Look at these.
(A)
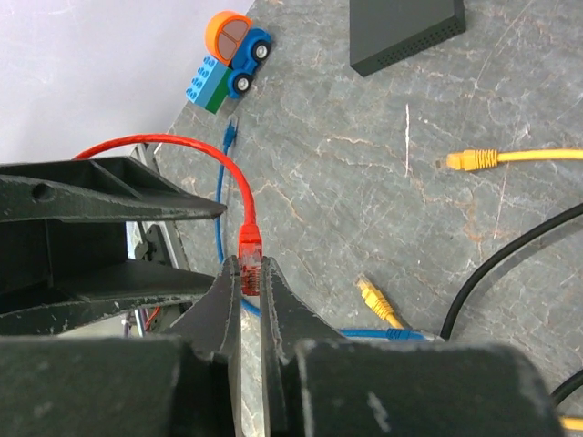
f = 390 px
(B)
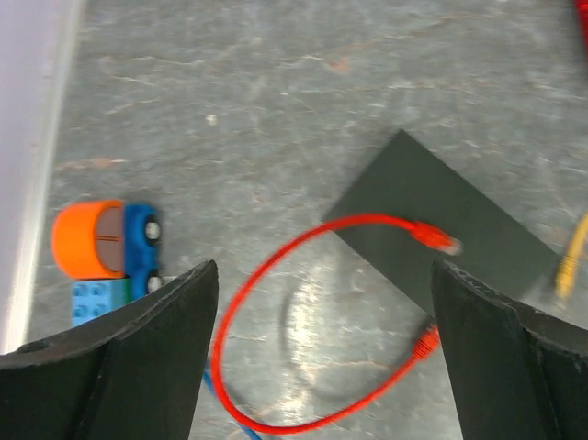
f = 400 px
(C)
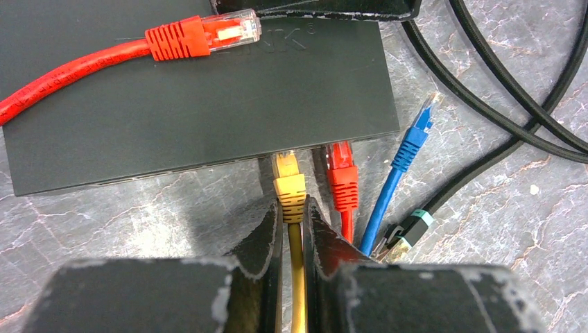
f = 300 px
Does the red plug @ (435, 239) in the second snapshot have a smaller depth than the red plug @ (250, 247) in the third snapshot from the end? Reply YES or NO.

NO.

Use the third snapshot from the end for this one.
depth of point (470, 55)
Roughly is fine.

Approximately 34 centimeters.

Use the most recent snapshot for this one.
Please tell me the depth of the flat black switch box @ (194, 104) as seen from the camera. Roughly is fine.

Approximately 12 centimeters.

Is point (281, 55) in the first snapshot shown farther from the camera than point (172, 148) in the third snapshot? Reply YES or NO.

YES.

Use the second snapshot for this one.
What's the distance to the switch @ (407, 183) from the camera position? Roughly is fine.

Approximately 31 centimeters.

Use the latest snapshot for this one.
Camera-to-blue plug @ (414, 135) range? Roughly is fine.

Approximately 15 centimeters.

